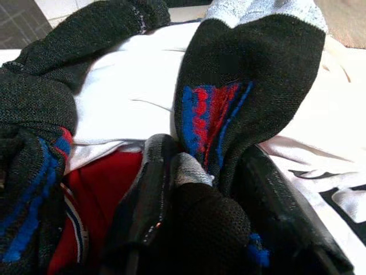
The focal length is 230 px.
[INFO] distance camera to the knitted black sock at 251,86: 8 cm
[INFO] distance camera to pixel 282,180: 6 cm
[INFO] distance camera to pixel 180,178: 7 cm
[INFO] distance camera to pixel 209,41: 10 cm
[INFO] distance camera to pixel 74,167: 11 cm
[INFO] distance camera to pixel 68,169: 11 cm
